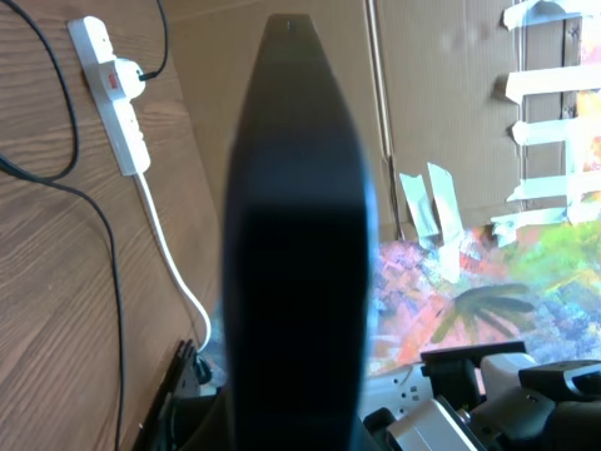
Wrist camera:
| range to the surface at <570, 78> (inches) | 35.3 |
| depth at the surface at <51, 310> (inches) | 15.1 |
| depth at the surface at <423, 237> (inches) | 41.0 |
